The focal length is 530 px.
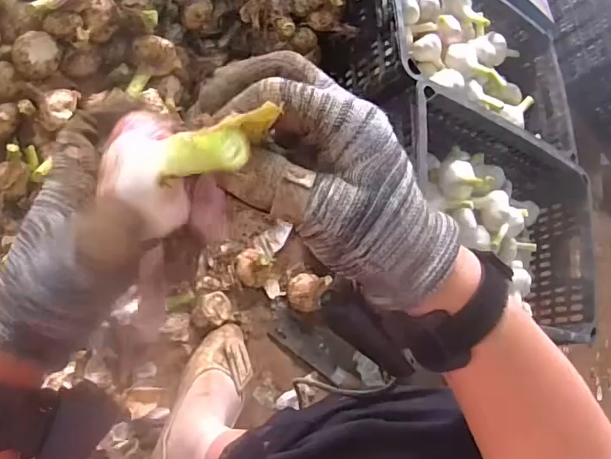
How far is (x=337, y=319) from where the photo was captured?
297mm

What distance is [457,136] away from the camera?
2.619 feet

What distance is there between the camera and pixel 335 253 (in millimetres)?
219

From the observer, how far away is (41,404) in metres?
0.227

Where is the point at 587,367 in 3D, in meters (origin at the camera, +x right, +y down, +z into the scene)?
(0.739, 0.308, 1.169)

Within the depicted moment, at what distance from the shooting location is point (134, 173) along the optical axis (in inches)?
8.56

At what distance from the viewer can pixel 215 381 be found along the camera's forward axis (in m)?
0.590

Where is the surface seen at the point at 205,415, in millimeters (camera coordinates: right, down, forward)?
(-104, 204, 548)

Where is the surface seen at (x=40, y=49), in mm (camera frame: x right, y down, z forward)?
(-294, -220, 538)

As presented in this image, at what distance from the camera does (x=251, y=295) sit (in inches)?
27.60

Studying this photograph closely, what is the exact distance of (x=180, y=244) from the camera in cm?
24.9

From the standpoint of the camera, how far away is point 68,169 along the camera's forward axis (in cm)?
23.8
